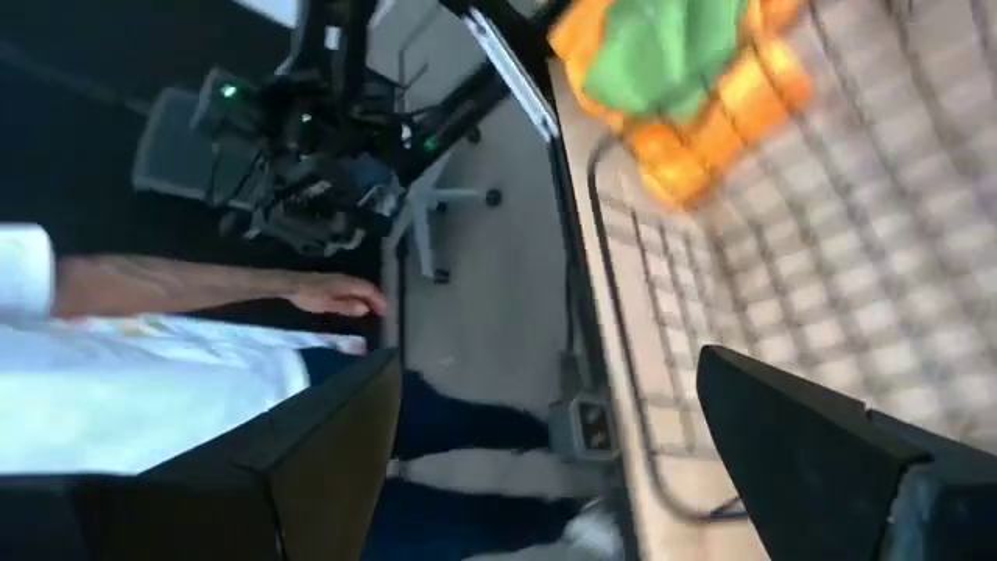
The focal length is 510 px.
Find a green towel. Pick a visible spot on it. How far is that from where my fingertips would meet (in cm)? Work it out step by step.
Where the fingertips would meet: pixel (555, 369), depth ≈ 10.9 cm
Green towel: pixel (670, 44), depth ≈ 39.8 cm
Ahead = object depth - fingertip depth = 39.8 - 10.9 = 28.9 cm
Right of the fingertips ≈ 11.9 cm
Down from the fingertips ≈ -20.7 cm
Distance = √(ahead² + right² + down²) = √(28.9² + 11.9² + (-20.7)²) = 37.5 cm
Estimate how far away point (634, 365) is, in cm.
40.8
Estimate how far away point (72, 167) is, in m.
1.479
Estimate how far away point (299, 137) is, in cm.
57.8
